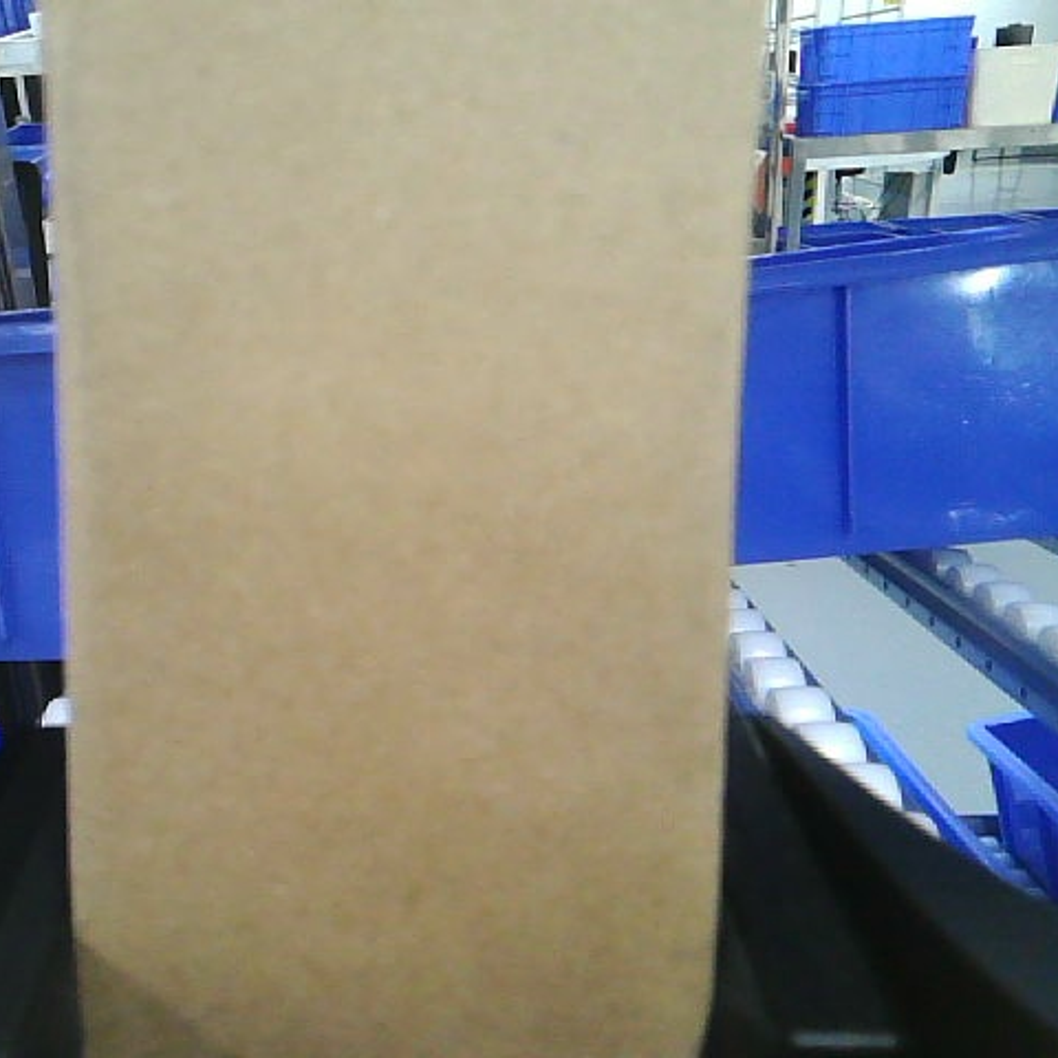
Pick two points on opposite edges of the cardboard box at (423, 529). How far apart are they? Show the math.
Physical size ≈ 4.8 cm
Opposite edges: (65, 529), (732, 529)
Size in the image = 732 - 65 = 667 px
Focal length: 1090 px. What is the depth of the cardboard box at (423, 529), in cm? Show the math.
Distance from the camera = focal length × physical size / size in the image = 1090 × 4.8 / 667 = 7.8 cm
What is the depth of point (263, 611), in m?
0.077
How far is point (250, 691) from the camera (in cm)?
7.8
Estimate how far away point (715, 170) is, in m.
0.073
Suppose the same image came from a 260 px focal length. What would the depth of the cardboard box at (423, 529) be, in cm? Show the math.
Distance from the camera = focal length × physical size / size in the image = 260 × 4.8 / 667 = 1.9 cm
